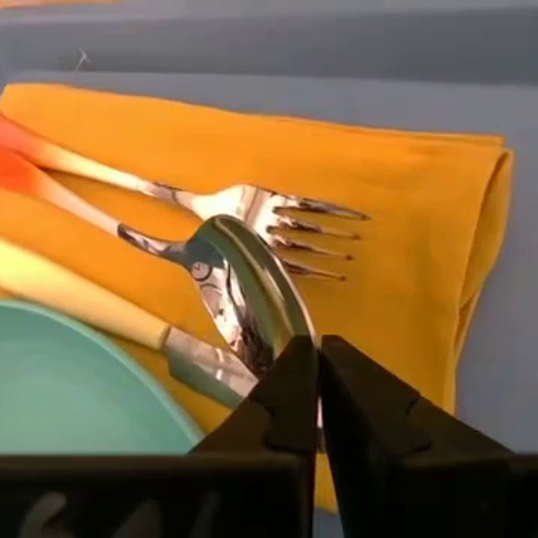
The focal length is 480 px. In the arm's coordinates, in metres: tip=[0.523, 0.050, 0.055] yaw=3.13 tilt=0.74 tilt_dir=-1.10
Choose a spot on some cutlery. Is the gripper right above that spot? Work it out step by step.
Cutlery: at (3, 263)
Where the gripper would land: (353, 368)
Error right in the image ≈ -0.140 m
Error up in the image ≈ 0.044 m
Image right, in the arm's axes = (cos(yaw), sin(yaw)) = (cos(3.13), sin(3.13)) = (-1.000, 0.012)
Image up, in the arm's axes = (-sin(yaw), cos(yaw)) = (-0.012, -1.000)
Move = error right × image right + error up × image up = -0.140 × (-1.000, 0.012) + 0.044 × (-0.012, -1.000) = (0.139, -0.046) m
Goal = tip + move = (0.523, 0.050) + (0.139, -0.046) = (0.662, 0.004) m
Distance to move = √(0.139² + (-0.046)²) = 0.146 m
Lined up (within 0.02 m)? 0.146 ≥ 0.02, so no
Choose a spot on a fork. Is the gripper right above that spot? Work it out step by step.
Fork: at (250, 202)
Where the gripper would land: (353, 368)
Error right in the image ≈ -0.032 m
Error up in the image ≈ 0.056 m
Image right, in the arm's axes = (cos(yaw), sin(yaw)) = (cos(3.13), sin(3.13)) = (-1.000, 0.012)
Image up, in the arm's axes = (-sin(yaw), cos(yaw)) = (-0.012, -1.000)
Move = error right × image right + error up × image up = -0.032 × (-1.000, 0.012) + 0.056 × (-0.012, -1.000) = (0.031, -0.056) m
Goal = tip + move = (0.523, 0.050) + (0.031, -0.056) = (0.554, -0.006) m
Distance to move = √(0.031² + (-0.056)²) = 0.064 m
Lined up (within 0.02 m)? 0.064 ≥ 0.02, so no
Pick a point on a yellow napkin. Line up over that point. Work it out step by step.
Yellow napkin: at (422, 180)
Where the gripper would land: (353, 368)
Error right in the image ≈ 0.024 m
Error up in the image ≈ 0.051 m
Image right, in the arm's axes = (cos(yaw), sin(yaw)) = (cos(3.13), sin(3.13)) = (-1.000, 0.012)
Image up, in the arm's axes = (-sin(yaw), cos(yaw)) = (-0.012, -1.000)
Move = error right × image right + error up × image up = 0.024 × (-1.000, 0.012) + 0.051 × (-0.012, -1.000) = (-0.025, -0.051) m
Goal = tip + move = (0.523, 0.050) + (-0.025, -0.051) = (0.498, -0.001) m
Distance to move = √((-0.025)² + (-0.051)²) = 0.057 m
Already lined up (within 0.02 m)? 0.057 ≥ 0.02, so no
